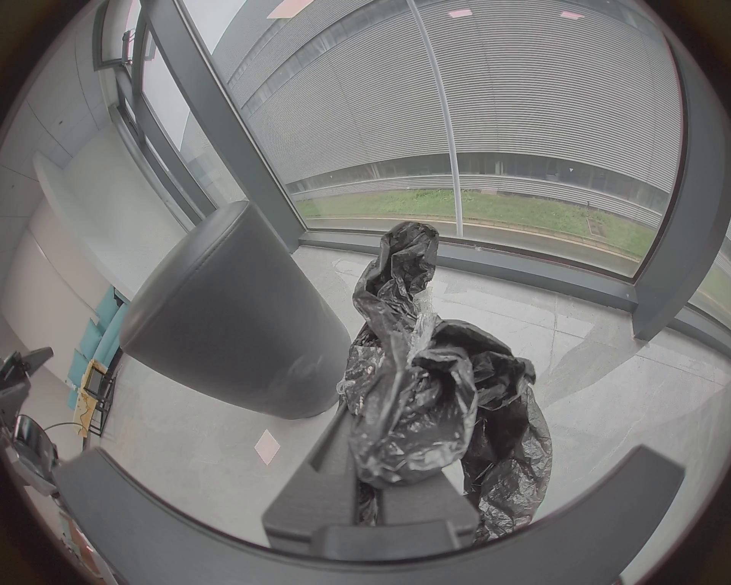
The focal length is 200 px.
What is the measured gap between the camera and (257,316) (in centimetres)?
24.2

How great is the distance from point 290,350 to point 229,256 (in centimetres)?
16.7

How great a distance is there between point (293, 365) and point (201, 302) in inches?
6.92

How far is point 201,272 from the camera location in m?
0.176

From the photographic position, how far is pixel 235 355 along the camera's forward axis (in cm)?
22.7

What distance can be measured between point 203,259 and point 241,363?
0.145 meters

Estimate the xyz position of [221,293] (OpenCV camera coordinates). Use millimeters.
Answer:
(-166, 1, 198)

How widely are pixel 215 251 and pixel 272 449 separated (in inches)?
20.79

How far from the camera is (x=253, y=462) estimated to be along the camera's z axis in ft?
1.337

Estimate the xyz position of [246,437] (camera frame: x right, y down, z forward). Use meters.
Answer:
(-0.361, 0.438, 0.463)

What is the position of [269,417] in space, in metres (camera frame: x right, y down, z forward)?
(-0.277, 0.359, 0.482)

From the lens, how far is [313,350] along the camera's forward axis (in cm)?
33.1

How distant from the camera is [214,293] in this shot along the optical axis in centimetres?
19.2

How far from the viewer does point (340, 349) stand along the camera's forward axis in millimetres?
400

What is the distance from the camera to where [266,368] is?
0.269m

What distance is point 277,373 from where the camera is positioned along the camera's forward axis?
0.935 ft
